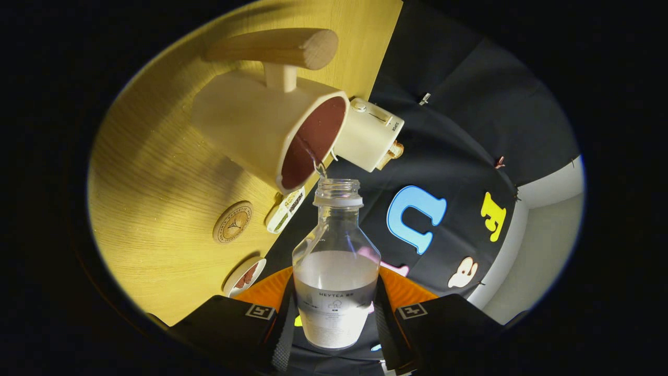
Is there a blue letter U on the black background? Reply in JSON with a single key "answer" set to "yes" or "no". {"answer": "yes"}
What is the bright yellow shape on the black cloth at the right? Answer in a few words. A letter F
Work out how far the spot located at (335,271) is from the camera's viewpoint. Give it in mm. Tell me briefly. About 92 mm.
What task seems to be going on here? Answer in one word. Pouring
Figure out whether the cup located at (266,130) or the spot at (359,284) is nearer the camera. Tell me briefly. The cup located at (266,130), by the look of it.
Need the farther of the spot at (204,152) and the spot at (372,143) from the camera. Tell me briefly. The spot at (372,143), I'd say.
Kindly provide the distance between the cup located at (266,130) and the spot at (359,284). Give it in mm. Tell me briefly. Around 107 mm, point to point.
